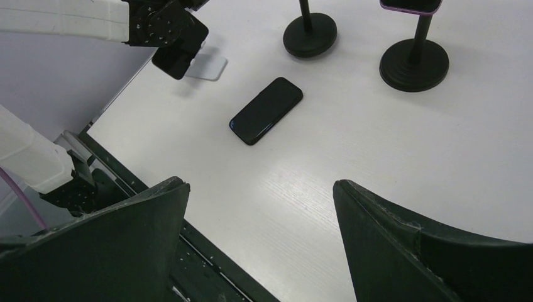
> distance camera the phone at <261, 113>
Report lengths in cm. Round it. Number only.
53
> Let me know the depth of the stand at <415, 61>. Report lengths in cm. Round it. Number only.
47
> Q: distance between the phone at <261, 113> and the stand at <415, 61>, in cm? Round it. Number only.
29
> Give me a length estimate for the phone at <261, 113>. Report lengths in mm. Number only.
150
